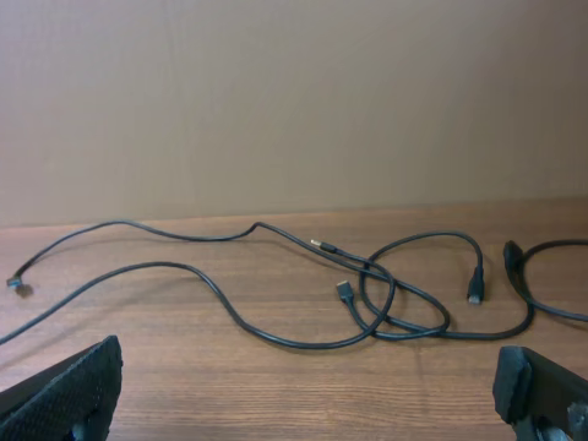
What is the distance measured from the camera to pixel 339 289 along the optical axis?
16.71 inches

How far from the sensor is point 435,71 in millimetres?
527

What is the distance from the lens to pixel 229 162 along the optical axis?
613 millimetres

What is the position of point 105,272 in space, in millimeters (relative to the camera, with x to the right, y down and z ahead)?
(-242, 67, 524)

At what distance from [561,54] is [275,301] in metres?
0.489

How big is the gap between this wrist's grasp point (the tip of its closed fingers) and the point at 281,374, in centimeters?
26.0

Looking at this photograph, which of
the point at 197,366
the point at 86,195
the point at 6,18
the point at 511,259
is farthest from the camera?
the point at 86,195

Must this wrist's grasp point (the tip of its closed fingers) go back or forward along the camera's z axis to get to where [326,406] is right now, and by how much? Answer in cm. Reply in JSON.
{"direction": "forward", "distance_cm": 20.8}

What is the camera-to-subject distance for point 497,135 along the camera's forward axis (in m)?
0.555

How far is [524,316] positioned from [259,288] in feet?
0.902

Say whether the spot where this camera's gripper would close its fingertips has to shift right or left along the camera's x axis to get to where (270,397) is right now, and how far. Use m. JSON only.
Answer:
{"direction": "left", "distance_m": 0.023}

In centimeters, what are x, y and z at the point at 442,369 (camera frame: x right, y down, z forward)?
(12.3, 12.3, 32.2)

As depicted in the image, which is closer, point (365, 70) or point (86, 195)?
point (365, 70)

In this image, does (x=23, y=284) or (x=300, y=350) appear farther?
(x=23, y=284)

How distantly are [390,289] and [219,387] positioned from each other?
0.195m

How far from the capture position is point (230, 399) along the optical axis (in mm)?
319

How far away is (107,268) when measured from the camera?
0.534 meters

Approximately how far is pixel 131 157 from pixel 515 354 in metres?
0.629

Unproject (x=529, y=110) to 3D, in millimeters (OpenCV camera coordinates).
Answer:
(331, -154, 536)

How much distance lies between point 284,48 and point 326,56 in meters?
0.057

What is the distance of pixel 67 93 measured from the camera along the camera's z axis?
59.1cm

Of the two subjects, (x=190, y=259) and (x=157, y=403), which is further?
(x=190, y=259)

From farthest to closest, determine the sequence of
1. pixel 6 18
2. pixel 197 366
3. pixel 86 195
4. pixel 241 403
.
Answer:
pixel 86 195 → pixel 6 18 → pixel 197 366 → pixel 241 403

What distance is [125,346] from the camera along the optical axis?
391 millimetres

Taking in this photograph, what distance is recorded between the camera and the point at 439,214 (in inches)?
22.78

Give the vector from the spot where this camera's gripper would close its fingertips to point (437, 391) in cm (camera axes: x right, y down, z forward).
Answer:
(10.7, 9.8, 20.8)

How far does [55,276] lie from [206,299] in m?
0.227
